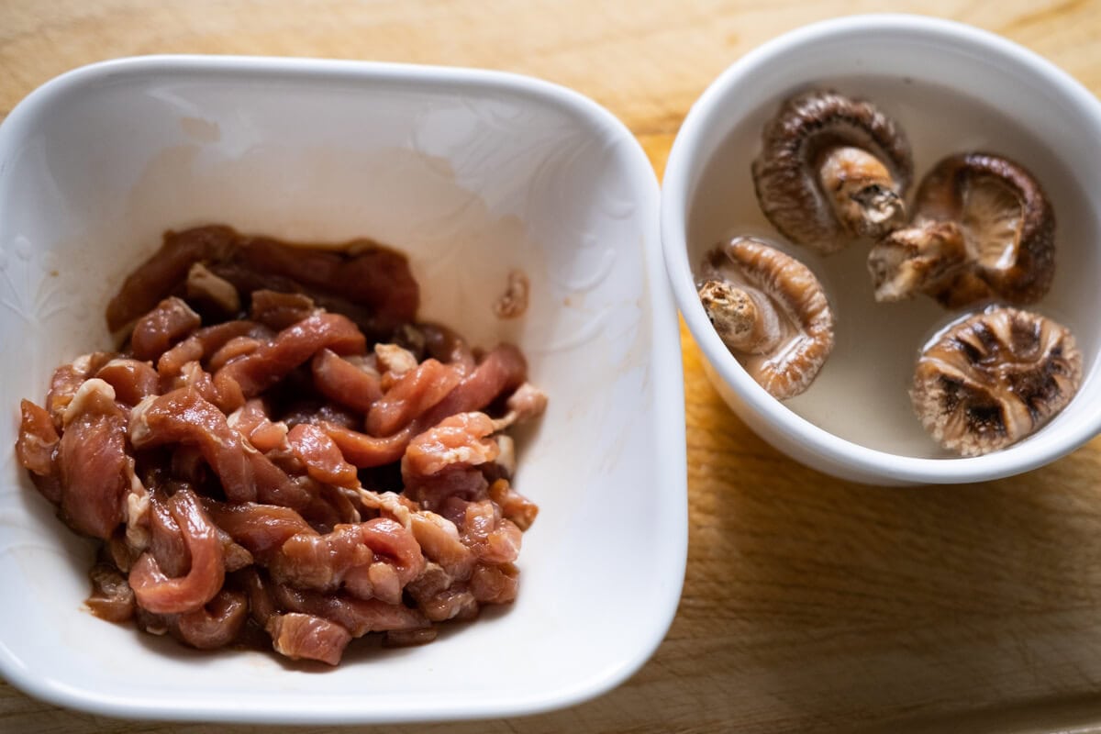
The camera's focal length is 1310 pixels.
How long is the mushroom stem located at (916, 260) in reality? 2.3cm
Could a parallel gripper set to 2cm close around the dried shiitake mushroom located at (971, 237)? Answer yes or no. No
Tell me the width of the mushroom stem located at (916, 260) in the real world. 1.7cm
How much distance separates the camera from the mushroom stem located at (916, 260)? 30.7cm
